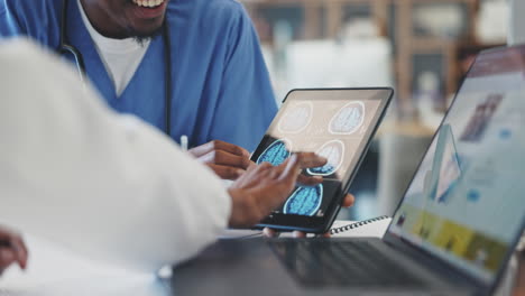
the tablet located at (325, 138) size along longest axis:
0.7 feet
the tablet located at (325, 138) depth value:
5.1 feet
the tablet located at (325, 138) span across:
0.5 feet
